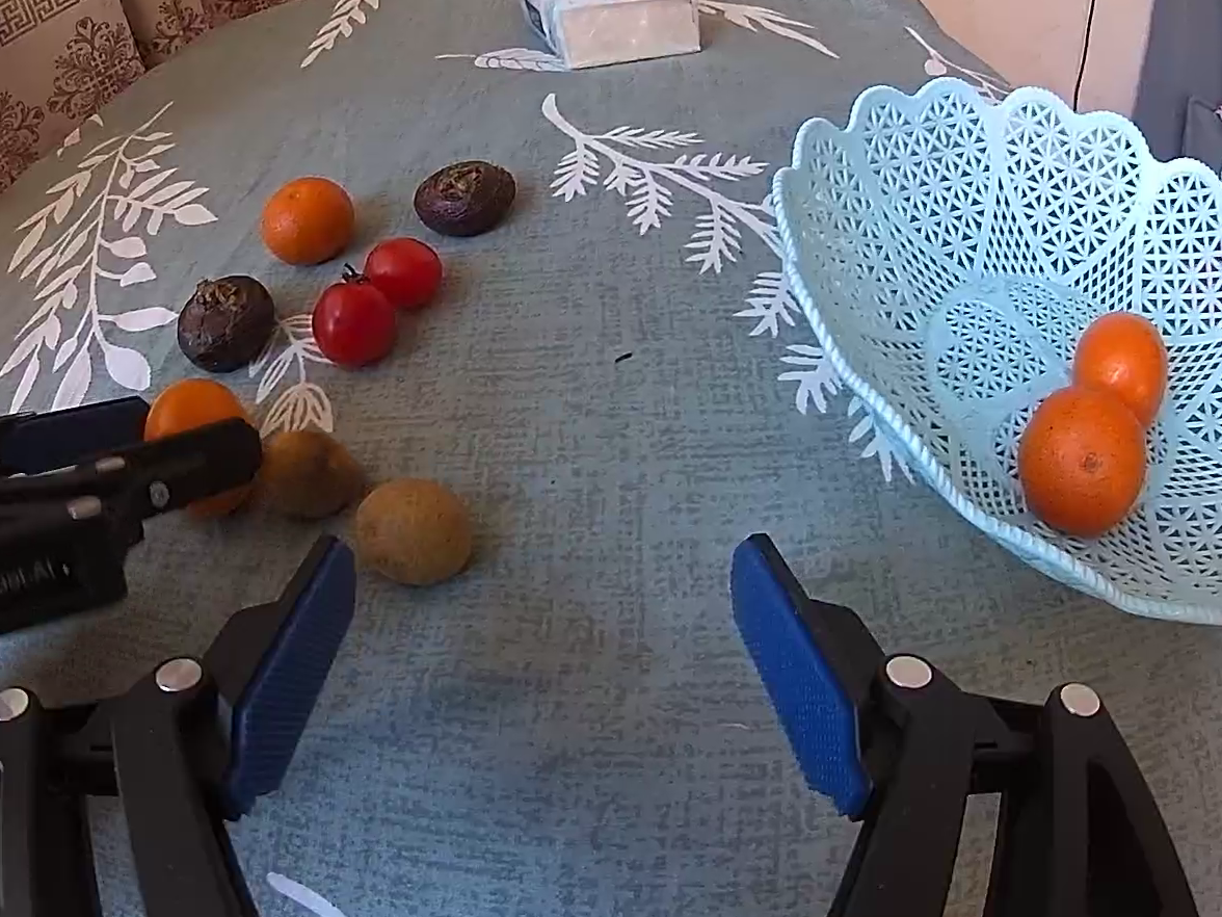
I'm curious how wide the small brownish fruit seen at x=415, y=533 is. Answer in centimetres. 2.9
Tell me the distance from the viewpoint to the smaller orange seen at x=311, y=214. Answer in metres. 0.245
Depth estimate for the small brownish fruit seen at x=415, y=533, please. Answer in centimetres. 14.6
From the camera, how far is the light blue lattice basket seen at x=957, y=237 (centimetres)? 20.3
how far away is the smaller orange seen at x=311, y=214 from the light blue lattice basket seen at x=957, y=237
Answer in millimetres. 258
